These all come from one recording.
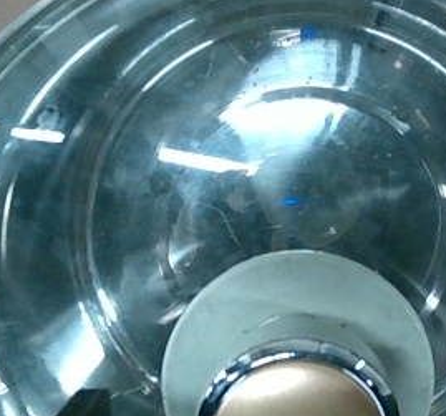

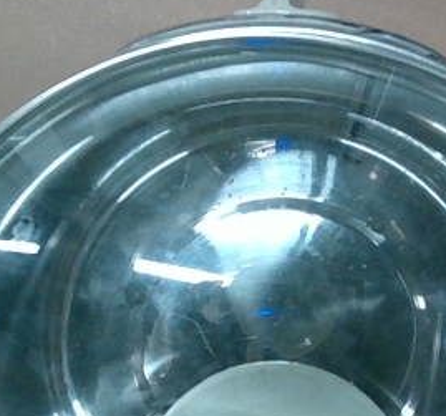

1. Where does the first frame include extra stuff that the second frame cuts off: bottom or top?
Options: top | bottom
bottom
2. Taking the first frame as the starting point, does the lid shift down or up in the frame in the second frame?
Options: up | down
down
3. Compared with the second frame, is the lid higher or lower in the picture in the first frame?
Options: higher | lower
higher
